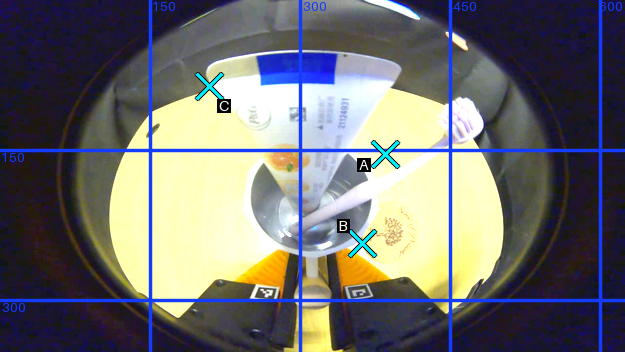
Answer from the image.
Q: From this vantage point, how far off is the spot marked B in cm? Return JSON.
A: {"estimate_cm": 18.3}
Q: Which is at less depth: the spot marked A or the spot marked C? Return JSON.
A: {"estimate": "spot marked A"}
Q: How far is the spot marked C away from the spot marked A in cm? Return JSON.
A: {"estimate_cm": 55.9}
